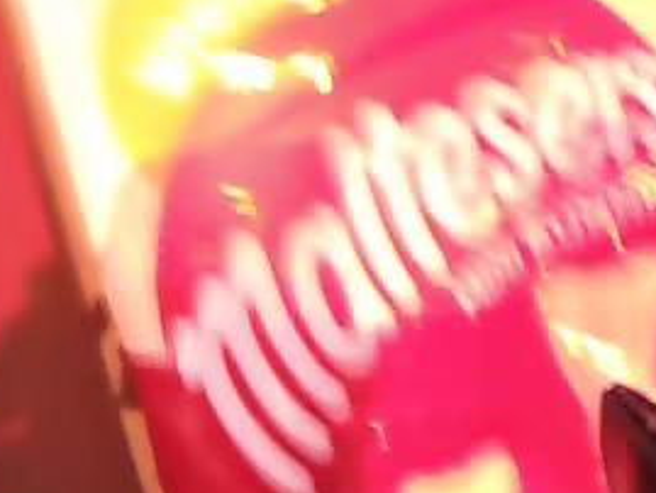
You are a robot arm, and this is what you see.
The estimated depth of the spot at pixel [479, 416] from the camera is 7.1in.
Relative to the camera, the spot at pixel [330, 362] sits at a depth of 6.8in.
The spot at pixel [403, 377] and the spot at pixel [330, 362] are 0.5in apart.
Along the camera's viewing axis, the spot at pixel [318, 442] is 6.8in out.
